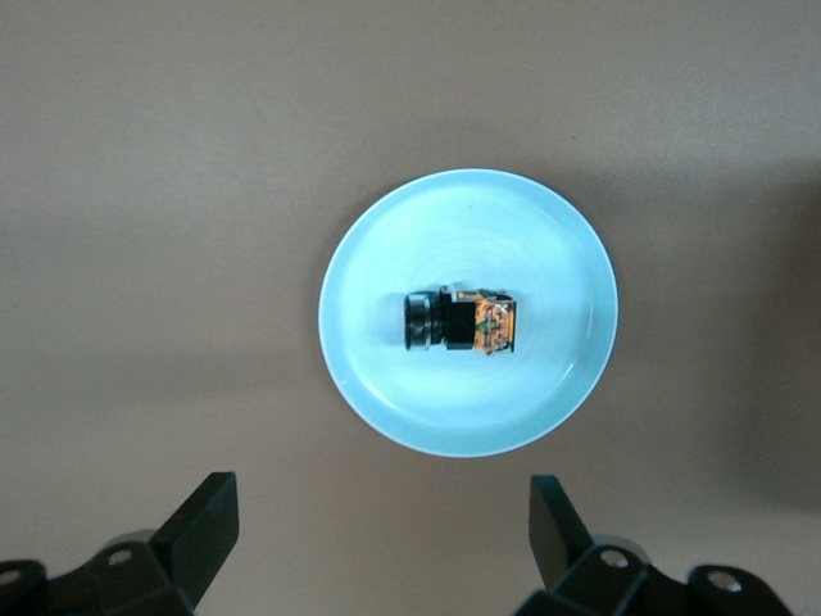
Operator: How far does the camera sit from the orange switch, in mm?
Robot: The distance between the lens and the orange switch is 296 millimeters.
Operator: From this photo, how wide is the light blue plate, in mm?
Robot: The estimated width of the light blue plate is 186 millimeters.
